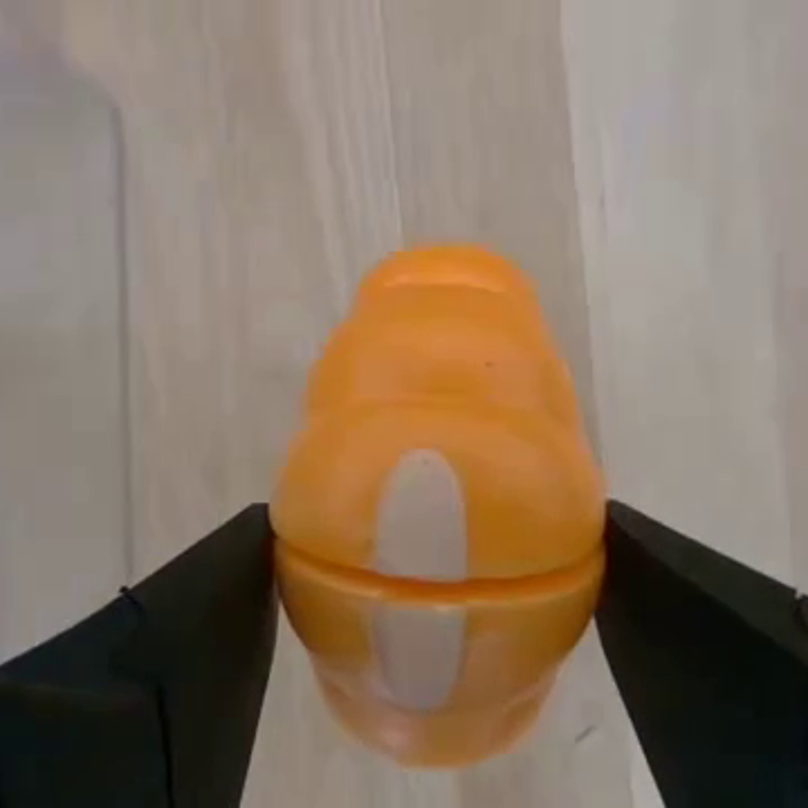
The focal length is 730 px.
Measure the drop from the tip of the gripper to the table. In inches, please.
3.8 in
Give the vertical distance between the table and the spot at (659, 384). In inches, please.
0.0 in
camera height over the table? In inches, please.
8.0 in
